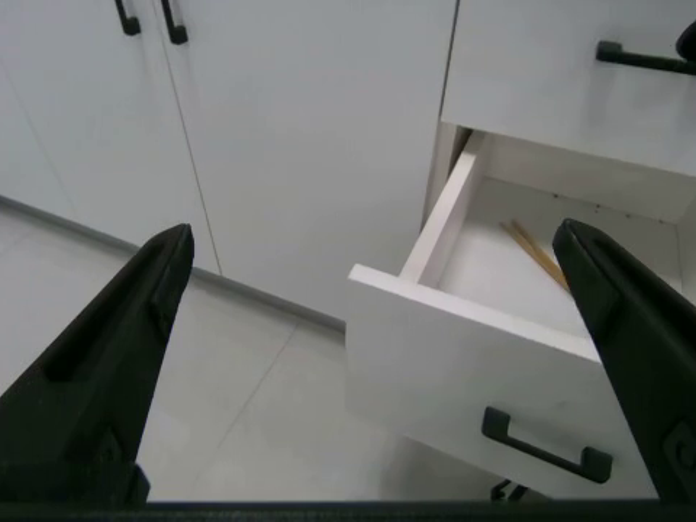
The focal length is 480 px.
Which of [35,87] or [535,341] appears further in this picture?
[35,87]

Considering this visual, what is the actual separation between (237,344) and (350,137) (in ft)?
1.641

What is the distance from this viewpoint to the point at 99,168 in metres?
0.855

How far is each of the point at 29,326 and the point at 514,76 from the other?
0.989 meters

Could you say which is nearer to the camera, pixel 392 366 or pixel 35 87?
pixel 392 366

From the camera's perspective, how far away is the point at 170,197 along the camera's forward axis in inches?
32.37

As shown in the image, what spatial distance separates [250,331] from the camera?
0.934 m

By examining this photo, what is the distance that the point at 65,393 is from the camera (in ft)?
0.248

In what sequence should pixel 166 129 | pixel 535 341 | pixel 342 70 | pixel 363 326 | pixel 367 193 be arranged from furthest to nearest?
1. pixel 166 129
2. pixel 367 193
3. pixel 342 70
4. pixel 363 326
5. pixel 535 341

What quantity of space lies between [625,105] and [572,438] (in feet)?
1.052

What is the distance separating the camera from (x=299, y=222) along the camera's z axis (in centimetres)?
73.2

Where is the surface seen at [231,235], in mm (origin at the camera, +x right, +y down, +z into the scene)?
(-203, -43, 818)

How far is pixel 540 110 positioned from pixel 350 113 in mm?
219

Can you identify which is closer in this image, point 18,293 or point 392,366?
point 392,366

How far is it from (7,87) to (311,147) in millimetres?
600

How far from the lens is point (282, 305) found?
38.01 inches

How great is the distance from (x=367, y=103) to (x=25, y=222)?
39.09 inches

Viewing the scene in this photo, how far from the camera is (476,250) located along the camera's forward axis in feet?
2.109

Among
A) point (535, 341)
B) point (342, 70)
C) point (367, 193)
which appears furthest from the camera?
point (367, 193)

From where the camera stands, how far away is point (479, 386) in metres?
0.396

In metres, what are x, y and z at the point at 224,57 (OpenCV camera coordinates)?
(-0.159, -0.261, 0.605)

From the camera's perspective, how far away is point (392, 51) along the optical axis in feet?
1.692

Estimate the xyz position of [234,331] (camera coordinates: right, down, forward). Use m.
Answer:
(-0.227, 0.142, 0.934)
